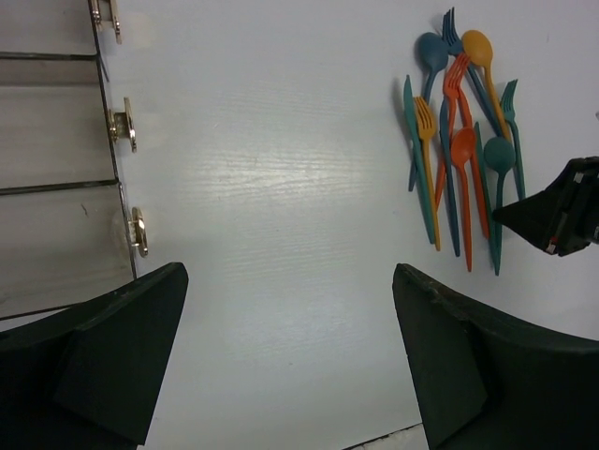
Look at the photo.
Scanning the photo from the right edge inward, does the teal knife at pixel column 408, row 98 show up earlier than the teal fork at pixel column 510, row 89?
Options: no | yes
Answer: no
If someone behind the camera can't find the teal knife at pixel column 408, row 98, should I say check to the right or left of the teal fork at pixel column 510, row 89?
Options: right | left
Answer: left
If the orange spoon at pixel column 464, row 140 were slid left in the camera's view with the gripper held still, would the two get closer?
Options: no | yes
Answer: yes
